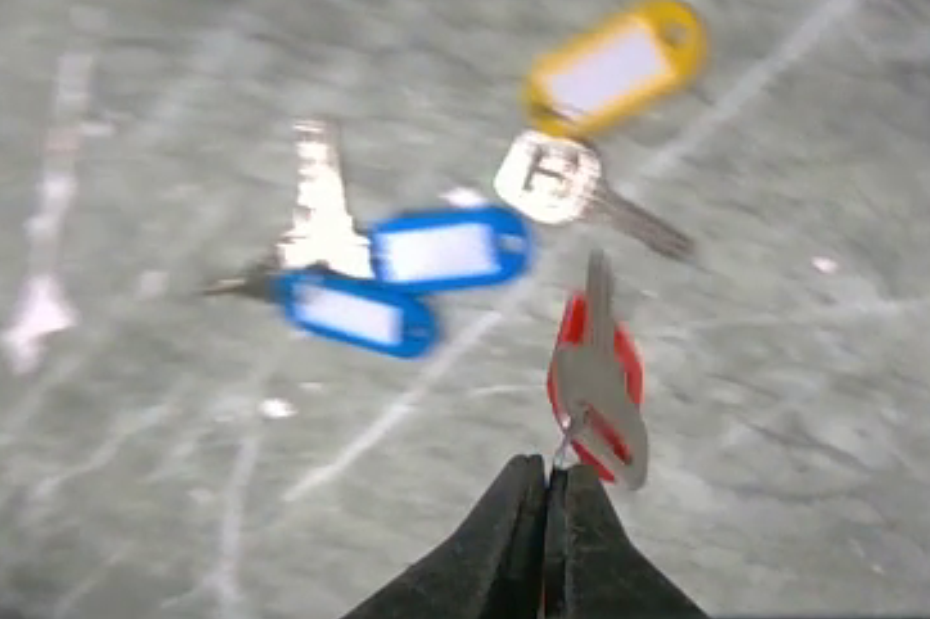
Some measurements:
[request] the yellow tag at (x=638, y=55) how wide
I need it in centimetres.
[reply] 2.3cm
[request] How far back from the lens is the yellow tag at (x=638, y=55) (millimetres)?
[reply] 252mm
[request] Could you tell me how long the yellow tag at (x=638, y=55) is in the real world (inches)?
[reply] 1.9in
